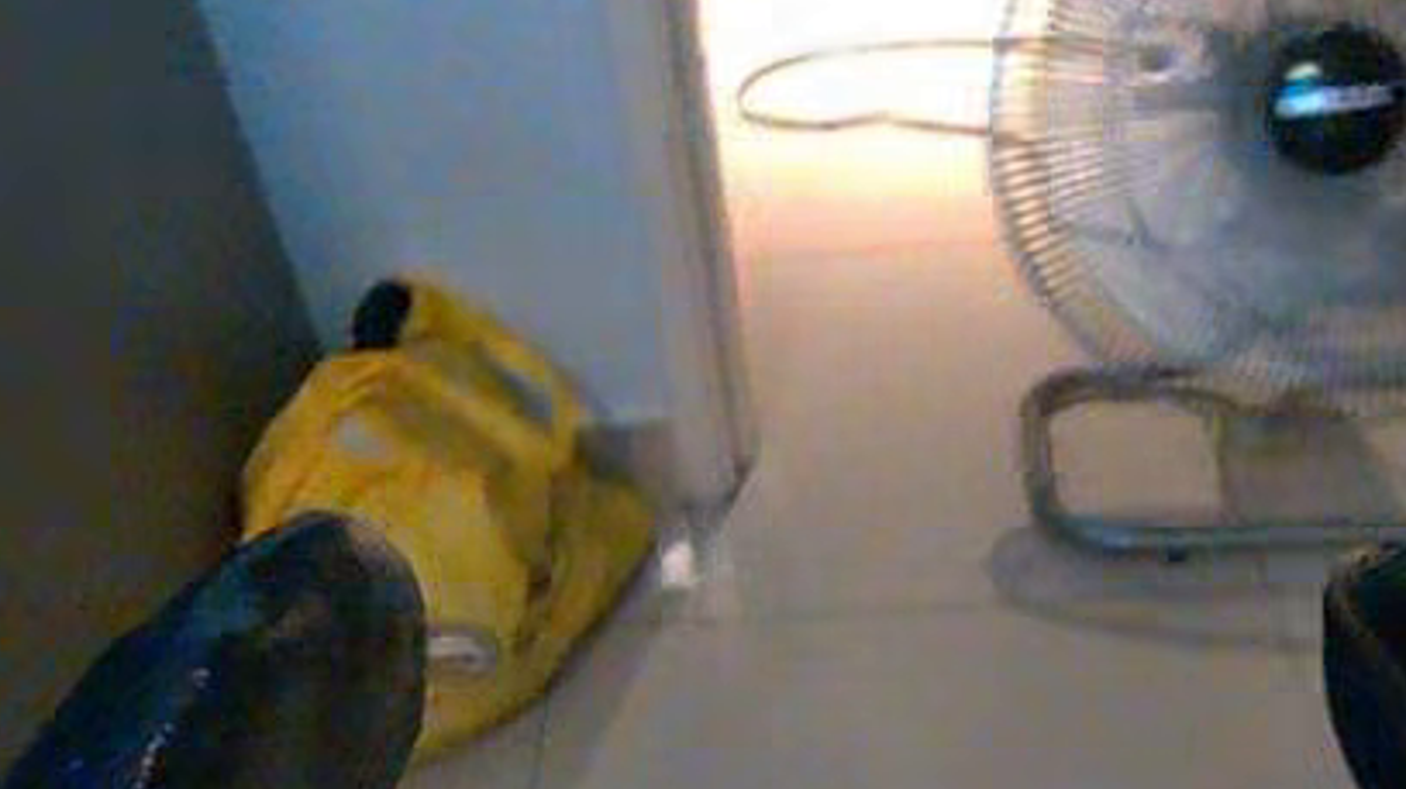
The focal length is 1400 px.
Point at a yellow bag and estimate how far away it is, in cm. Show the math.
Pixel: (446, 490)
Edges: (328, 357), (567, 655)
Apparent size = sqrt((567 - 328)^2 + (655 - 357)^2) = 382 px
Physical size ≈ 26.9 cm
Depth = focal length * physical size / apparent size = 1400 * 26.9 / 382 = 98.6 cm
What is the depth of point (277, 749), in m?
0.08
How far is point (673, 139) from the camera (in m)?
1.01
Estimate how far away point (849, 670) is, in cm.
104.0
